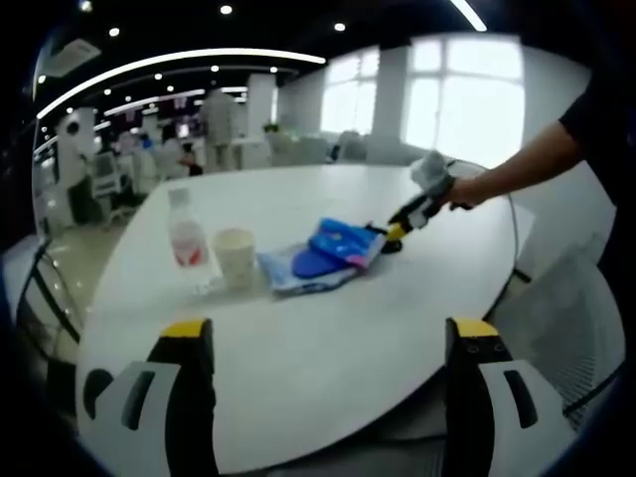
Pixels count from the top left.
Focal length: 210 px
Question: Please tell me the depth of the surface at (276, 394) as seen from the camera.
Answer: 0.180 m

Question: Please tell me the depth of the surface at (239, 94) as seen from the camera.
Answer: 4.666 m

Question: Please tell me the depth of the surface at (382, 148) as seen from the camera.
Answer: 1.688 m

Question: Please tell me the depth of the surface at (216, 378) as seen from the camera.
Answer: 0.180 m

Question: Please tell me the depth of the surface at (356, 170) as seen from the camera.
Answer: 1.289 m

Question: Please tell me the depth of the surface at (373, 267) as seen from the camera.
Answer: 0.410 m

